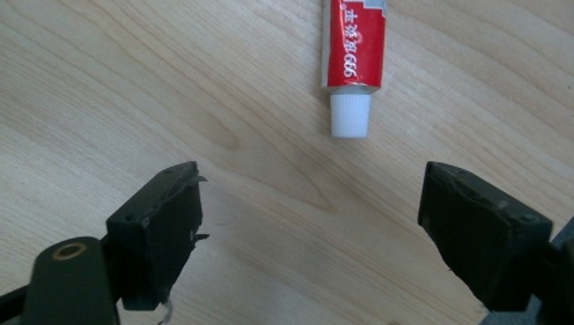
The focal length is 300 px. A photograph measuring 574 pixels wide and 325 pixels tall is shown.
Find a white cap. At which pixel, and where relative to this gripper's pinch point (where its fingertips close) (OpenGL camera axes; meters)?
[351, 117], offset (0.014, 0.022, 0.008)

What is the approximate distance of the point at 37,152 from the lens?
4.55 inches

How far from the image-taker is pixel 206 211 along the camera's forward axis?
125mm

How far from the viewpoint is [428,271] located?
13.8 cm

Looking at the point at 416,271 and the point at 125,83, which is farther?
the point at 416,271

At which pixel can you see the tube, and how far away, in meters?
[354, 41], 0.098 meters

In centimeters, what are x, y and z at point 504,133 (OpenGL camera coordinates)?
(9.5, 1.3, -12.7)

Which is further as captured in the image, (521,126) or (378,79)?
(521,126)

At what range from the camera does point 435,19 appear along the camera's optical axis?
0.116m

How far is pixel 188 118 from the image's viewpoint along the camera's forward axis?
11.7cm

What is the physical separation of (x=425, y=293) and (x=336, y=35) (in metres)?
0.124

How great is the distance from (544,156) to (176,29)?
0.543 ft

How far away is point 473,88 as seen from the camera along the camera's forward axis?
12.3cm

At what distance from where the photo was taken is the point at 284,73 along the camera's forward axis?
0.381ft

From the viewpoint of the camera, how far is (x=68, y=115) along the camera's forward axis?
114 millimetres

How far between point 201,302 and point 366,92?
0.375 ft

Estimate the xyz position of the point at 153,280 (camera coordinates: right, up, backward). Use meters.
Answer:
(-0.029, -0.026, -0.064)

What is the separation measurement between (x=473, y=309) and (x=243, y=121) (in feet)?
0.470
